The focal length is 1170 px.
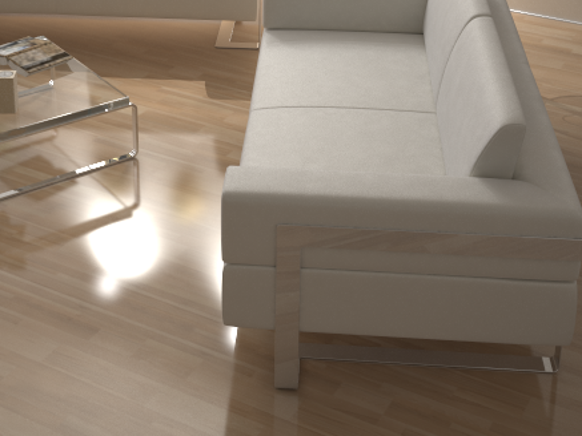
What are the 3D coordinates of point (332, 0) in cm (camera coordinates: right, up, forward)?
(16, 81, 435)

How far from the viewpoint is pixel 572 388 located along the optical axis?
3.30m

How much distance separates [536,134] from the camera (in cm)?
327

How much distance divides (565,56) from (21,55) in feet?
7.82

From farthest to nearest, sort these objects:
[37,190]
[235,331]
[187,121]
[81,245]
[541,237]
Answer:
[187,121] → [37,190] → [81,245] → [235,331] → [541,237]

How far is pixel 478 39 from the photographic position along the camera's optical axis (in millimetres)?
3463

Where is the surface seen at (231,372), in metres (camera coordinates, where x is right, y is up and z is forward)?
(-0.16, -0.41, 3.31)

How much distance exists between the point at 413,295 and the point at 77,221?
1336mm

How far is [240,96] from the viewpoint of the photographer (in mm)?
4776

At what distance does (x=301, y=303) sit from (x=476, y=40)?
97cm

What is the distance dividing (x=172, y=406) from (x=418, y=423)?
0.63 m

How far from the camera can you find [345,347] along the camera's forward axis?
3.41 meters

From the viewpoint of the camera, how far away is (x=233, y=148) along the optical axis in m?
4.40

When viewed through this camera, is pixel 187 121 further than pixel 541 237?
Yes

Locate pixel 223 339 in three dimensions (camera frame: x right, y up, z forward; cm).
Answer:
(-19, -33, 343)

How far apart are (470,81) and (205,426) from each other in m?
1.17

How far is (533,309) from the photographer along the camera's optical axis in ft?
10.1

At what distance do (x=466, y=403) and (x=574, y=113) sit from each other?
6.01 ft

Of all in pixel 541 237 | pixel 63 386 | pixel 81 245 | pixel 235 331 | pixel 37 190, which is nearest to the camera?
pixel 541 237

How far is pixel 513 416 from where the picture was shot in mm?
3205

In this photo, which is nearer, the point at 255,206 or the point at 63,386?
the point at 255,206

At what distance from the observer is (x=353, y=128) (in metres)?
3.67
